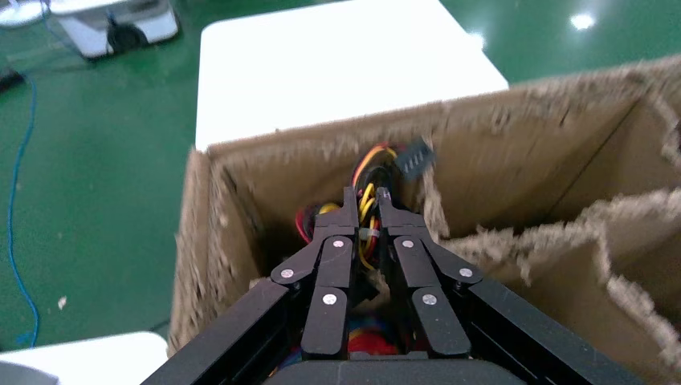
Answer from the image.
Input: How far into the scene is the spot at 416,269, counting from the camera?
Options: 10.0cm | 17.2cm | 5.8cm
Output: 10.0cm
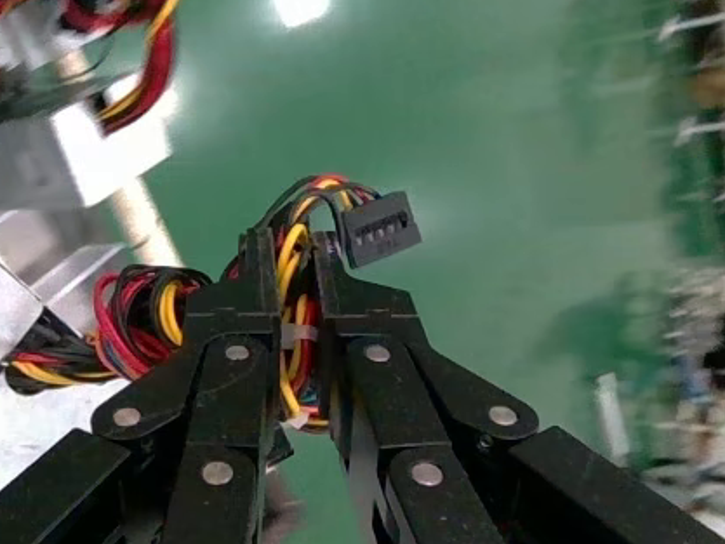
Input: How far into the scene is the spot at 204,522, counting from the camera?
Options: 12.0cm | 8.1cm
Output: 8.1cm
